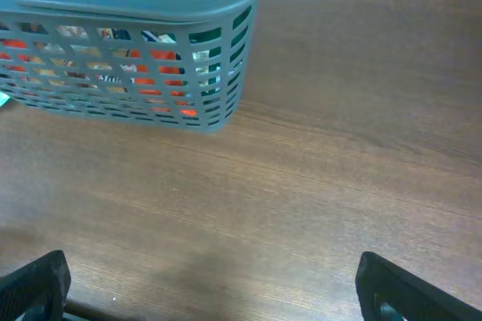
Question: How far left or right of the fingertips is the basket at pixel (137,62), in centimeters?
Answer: left 6.9

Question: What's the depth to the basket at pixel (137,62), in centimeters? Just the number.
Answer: 25.8

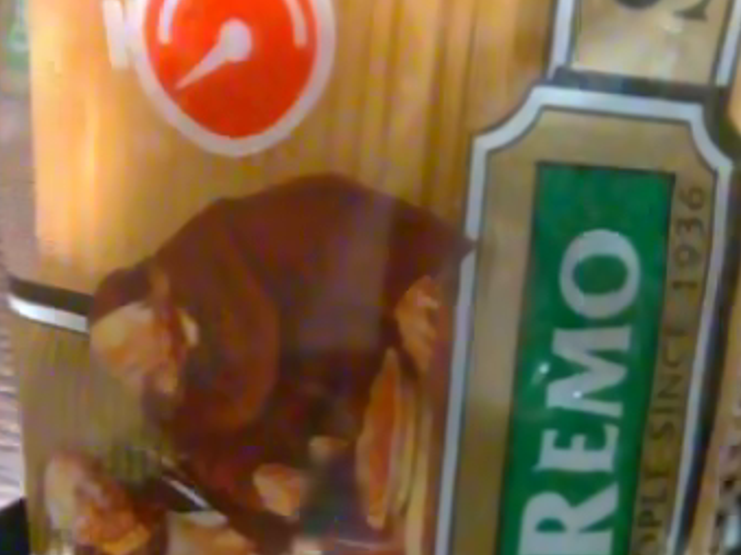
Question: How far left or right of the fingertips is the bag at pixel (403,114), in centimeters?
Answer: left 0.2

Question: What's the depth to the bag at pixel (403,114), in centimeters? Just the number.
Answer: 5.9

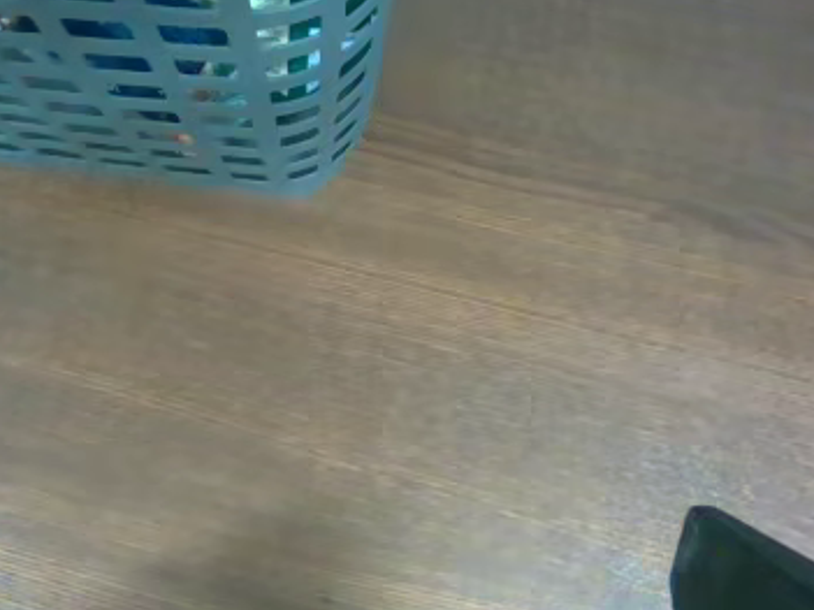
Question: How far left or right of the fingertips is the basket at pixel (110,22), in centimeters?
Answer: left 7.2

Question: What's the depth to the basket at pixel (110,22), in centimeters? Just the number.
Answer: 27.7

